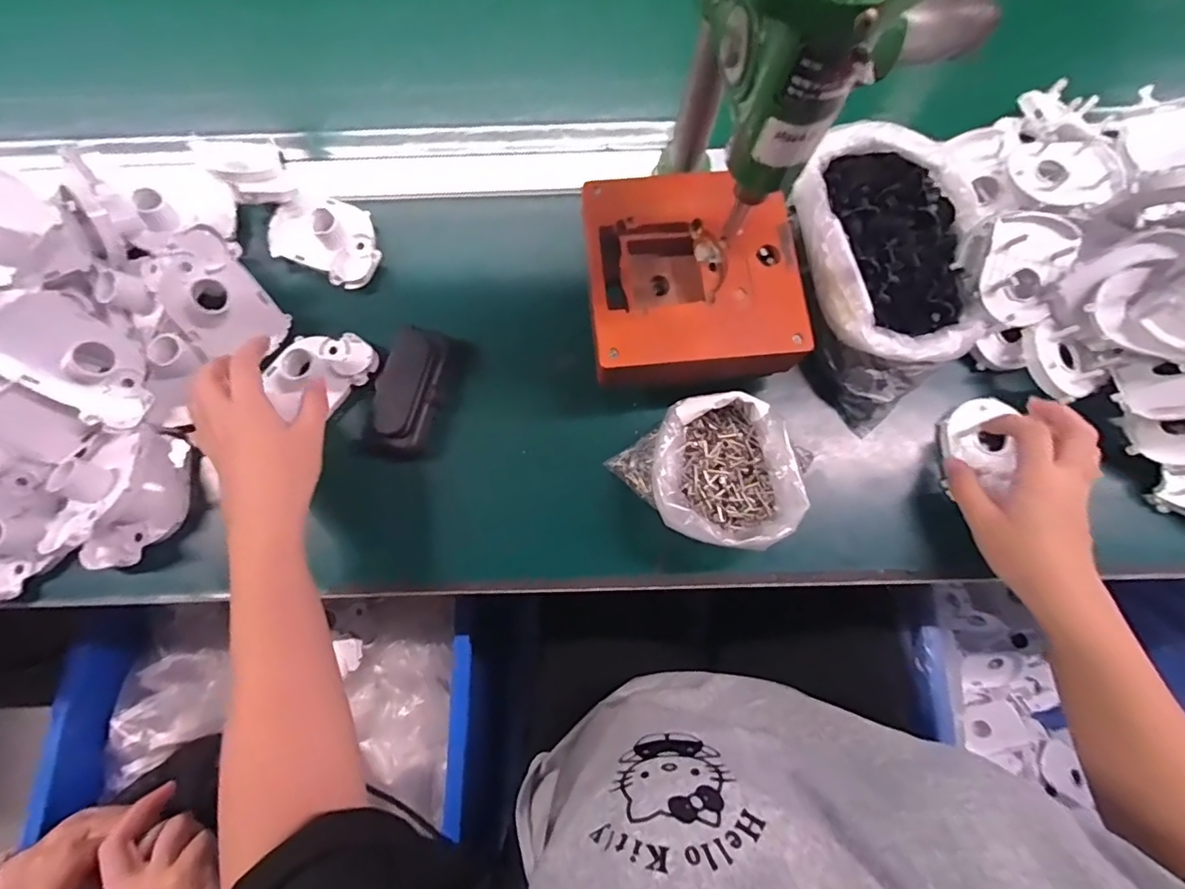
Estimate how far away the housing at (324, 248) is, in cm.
46.0
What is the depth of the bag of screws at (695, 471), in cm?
39.9
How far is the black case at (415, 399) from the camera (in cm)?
42.5
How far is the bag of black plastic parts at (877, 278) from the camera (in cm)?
42.8
